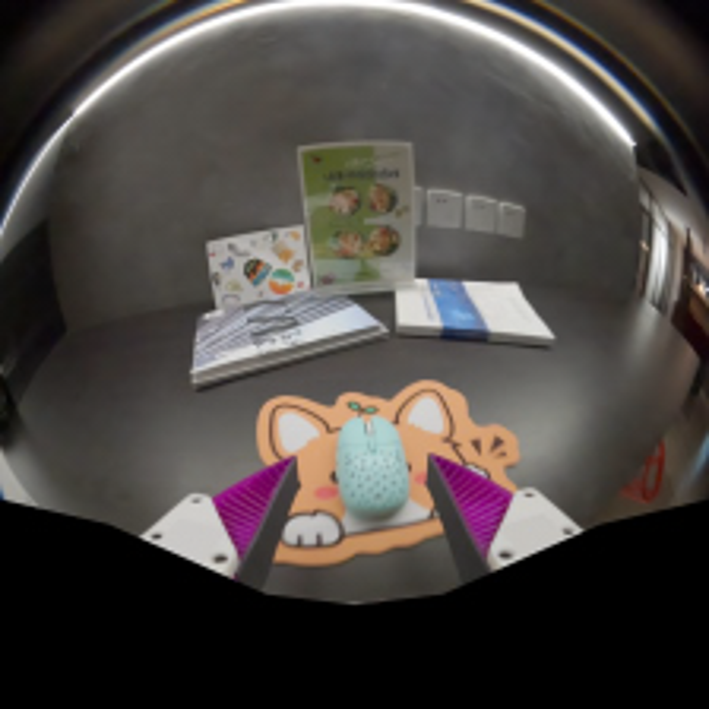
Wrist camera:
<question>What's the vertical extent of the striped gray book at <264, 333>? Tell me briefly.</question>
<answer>The striped gray book at <264, 333> stands 2.5 centimetres high.</answer>
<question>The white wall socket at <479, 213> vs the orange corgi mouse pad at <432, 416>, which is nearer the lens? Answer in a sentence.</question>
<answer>The white wall socket at <479, 213> and the orange corgi mouse pad at <432, 416> differ in depth, and the closer of them is the orange corgi mouse pad.</answer>
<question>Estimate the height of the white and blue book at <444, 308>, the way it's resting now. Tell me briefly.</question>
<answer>The white and blue book at <444, 308> stands 2.9 centimetres high.</answer>
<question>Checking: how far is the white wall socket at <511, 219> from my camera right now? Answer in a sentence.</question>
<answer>The range from the camera to the white wall socket at <511, 219> is 57.4 centimetres.</answer>
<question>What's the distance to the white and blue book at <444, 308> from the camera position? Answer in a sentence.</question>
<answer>The distance from the camera to the white and blue book at <444, 308> is 47.2 centimetres.</answer>
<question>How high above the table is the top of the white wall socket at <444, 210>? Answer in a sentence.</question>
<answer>The top of the white wall socket at <444, 210> is 22.0 centimetres above the table.</answer>
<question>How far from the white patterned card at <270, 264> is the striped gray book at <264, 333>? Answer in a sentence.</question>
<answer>From the striped gray book at <264, 333> to the white patterned card at <270, 264> it is 19.6 centimetres.</answer>
